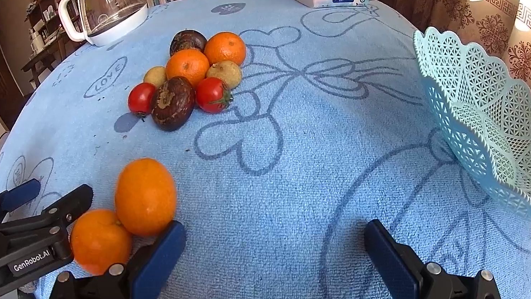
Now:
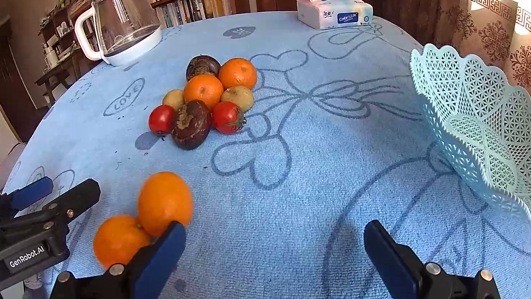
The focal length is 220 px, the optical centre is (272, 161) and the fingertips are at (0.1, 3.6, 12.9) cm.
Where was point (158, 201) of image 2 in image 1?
[138, 193]
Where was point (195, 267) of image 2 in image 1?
[178, 264]
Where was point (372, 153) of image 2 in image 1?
[371, 137]
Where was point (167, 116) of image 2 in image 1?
[148, 94]
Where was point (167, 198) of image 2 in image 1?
[148, 189]
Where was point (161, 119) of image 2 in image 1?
[141, 98]
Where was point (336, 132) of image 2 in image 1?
[332, 112]
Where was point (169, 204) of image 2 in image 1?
[151, 197]
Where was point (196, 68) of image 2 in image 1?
[180, 43]
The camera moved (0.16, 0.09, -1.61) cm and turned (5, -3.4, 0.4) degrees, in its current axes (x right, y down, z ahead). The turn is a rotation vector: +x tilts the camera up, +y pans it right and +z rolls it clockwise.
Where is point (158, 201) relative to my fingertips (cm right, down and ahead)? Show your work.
Same point in image 1: (138, 193)
Lens distortion: too large to triangulate
Estimated depth ≈ 11.0 cm
Right of the camera ≈ -6.4 cm
Down from the camera ≈ 2.3 cm
From the fingertips = (right, down, depth) − fingertips = (-6.4, 2.3, 11.0) − (0.1, 3.6, 12.9) = (-6.5, -1.3, -1.9) cm
Between the fingers? no
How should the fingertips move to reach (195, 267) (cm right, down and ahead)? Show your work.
Same point in image 1: (178, 264)
Lens distortion: large, but it mostly cancels out here
Corrected for the turn = (178, 264) rotated by (-5, 3.4, -0.4) degrees = (190, 286)
Parallax in y = 286 − 267 = 19 px
Pixels from centre = 286 − 161 = 125 px
Depth = (focal length × move down − pixels from centre × move ahead) / parallax = (220 × 0.09 − 125 × (-1.61)) / 19 = (19.8 − (-201.25)) / 19 = 221.05 / 19 = 11.6 cm
Right of the camera ≈ -4.7 cm
Down from the camera ≈ 6.4 cm
From the fingertips = (right, down, depth) − fingertips = (-4.7, 6.4, 11.6) − (0.1, 3.6, 12.9) = (-4.8, 2.8, -1.3) cm
Between the fingers? no
